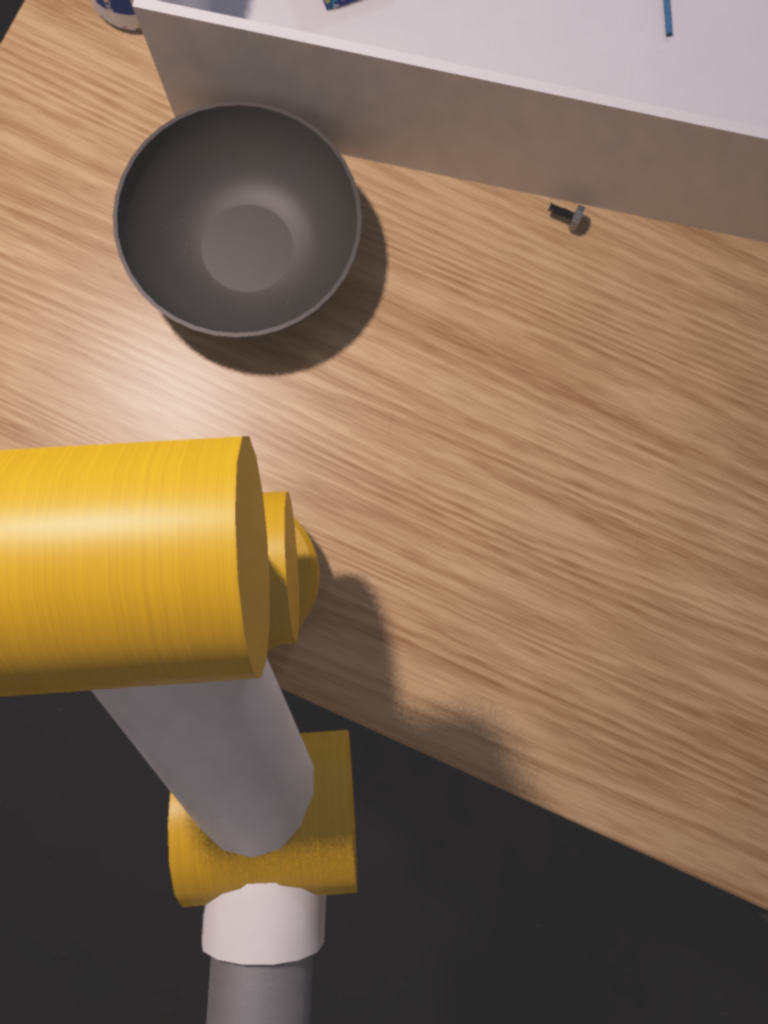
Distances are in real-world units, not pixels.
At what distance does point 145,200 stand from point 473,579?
1.257 feet

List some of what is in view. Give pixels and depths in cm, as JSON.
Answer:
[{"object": "bolt", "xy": [568, 214], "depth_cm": 60.4}]

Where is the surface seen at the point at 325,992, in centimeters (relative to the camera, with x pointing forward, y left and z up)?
(125.4, 9.7, -79.9)

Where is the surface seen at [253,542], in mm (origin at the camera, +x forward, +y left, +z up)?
(283, 49, -11)

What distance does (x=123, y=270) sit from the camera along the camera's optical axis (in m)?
0.598

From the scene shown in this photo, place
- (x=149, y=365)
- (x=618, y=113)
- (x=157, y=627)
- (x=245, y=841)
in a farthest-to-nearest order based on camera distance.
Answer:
1. (x=149, y=365)
2. (x=618, y=113)
3. (x=245, y=841)
4. (x=157, y=627)

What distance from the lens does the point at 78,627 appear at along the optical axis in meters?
0.242

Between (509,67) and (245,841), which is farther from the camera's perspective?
(509,67)

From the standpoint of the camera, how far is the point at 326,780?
420 millimetres

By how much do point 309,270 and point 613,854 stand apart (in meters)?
1.141

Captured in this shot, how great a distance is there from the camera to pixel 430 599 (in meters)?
0.580

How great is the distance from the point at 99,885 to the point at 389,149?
48.18 inches

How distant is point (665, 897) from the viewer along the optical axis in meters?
1.291

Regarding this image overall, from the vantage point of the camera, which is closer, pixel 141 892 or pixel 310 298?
pixel 310 298

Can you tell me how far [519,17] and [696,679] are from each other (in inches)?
22.04

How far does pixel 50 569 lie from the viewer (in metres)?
0.238

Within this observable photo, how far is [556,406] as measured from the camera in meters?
0.600

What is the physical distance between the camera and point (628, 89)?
62.8cm
